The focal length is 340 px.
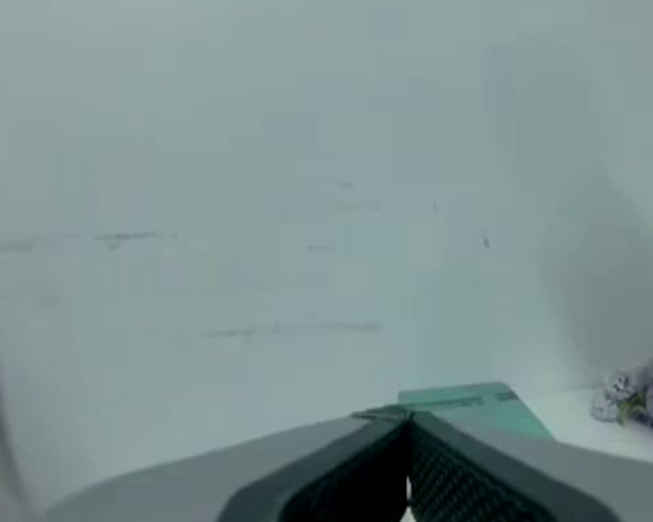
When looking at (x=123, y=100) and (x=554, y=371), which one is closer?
(x=554, y=371)

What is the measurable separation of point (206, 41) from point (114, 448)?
70.9 centimetres

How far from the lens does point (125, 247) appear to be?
1.734 feet

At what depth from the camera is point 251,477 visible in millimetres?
72

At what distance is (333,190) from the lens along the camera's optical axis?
0.478 meters

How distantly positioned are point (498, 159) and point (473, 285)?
19.2cm

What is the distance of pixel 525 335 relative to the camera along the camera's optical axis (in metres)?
0.451

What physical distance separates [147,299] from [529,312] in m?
0.587

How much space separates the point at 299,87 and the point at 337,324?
1.147 feet

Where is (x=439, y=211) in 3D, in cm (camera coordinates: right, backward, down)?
(15.7, -45.9, -7.1)

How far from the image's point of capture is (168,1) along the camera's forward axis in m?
0.496

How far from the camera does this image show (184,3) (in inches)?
19.39

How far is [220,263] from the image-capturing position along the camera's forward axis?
1.662 feet

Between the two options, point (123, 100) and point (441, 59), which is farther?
point (123, 100)

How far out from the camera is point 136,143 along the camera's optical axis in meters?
0.516

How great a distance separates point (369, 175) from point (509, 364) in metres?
0.356

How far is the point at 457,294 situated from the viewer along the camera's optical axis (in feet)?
1.516

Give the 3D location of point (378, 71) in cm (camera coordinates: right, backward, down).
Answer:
(6.7, -45.7, -27.9)

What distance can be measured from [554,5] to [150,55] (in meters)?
0.682

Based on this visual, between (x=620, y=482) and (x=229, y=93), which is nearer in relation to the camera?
(x=620, y=482)

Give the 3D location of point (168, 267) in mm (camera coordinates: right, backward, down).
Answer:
(-242, -519, 11)
